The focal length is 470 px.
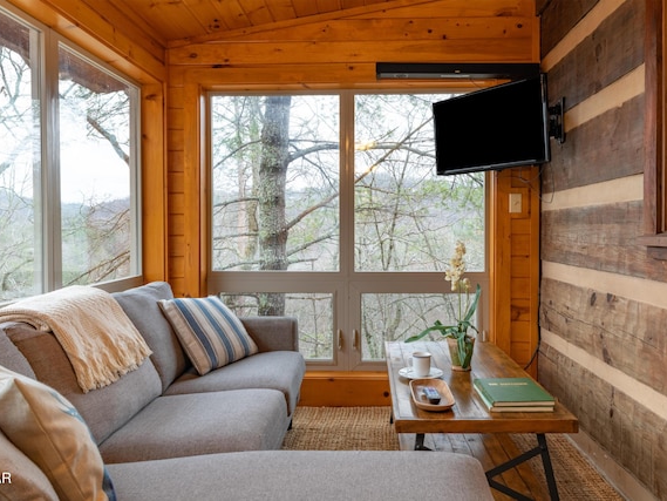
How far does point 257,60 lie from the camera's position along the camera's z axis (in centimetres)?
314

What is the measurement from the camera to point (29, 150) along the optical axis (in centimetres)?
212

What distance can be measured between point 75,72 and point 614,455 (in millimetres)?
3249

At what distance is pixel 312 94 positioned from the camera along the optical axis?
3219 mm

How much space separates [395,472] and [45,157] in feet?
6.76

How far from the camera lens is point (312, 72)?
10.2 feet

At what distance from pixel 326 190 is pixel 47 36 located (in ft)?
5.78

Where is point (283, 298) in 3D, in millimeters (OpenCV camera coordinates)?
(-351, 335, 3260)

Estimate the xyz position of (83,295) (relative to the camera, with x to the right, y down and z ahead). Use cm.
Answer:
(-102, 18, 191)

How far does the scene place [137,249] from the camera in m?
3.09

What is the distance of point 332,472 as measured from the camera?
1.27 meters

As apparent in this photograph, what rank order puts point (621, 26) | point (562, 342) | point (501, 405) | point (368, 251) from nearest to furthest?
1. point (501, 405)
2. point (621, 26)
3. point (562, 342)
4. point (368, 251)

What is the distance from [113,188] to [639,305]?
280cm

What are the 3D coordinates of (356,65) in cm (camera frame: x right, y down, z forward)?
(16, -123, 309)

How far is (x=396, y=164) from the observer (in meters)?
3.20

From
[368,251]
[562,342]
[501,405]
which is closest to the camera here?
[501,405]

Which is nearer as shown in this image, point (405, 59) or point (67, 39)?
point (67, 39)

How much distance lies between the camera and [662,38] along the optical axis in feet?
5.63

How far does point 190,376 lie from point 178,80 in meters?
2.01

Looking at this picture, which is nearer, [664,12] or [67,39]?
[664,12]

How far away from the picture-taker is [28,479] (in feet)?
3.02

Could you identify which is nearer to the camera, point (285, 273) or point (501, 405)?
point (501, 405)

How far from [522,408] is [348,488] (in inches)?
32.0
